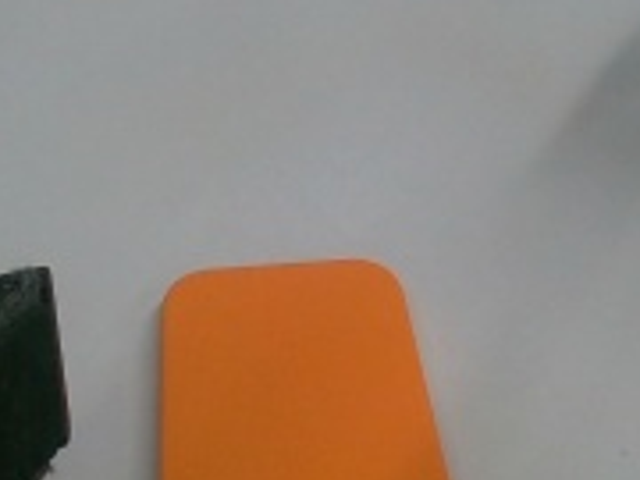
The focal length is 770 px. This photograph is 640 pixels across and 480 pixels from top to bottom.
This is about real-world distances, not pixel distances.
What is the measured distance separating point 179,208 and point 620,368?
160 millimetres

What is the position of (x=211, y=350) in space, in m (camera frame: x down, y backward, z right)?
(0.032, -0.225, -0.031)

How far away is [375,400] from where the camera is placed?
216mm

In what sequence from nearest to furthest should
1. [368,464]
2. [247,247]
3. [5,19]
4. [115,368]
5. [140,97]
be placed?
[368,464] → [115,368] → [247,247] → [140,97] → [5,19]

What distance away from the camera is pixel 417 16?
1.227 ft

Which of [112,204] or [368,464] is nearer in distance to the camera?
[368,464]

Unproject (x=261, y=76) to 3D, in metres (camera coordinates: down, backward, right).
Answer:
(-0.070, -0.336, -0.025)

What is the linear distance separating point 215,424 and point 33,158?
0.142 metres

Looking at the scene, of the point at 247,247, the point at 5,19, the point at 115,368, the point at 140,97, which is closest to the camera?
the point at 115,368

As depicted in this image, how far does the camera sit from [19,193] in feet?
0.929

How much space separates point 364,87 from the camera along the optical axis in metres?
0.333

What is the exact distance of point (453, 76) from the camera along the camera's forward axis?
341 millimetres

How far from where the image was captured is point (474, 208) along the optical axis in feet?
0.940

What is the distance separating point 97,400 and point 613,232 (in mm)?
187

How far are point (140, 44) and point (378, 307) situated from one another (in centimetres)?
18.2

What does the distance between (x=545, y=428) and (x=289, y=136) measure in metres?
0.151

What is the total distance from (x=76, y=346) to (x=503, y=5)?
0.874 ft

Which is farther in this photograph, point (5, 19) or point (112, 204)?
point (5, 19)

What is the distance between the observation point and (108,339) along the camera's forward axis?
0.242 meters

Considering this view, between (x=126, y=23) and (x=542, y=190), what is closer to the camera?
(x=542, y=190)

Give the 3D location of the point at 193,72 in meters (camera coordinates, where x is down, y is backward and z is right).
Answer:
(-0.072, -0.337, -0.053)

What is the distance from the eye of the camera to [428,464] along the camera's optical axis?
203 millimetres

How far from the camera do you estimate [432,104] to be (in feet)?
1.075
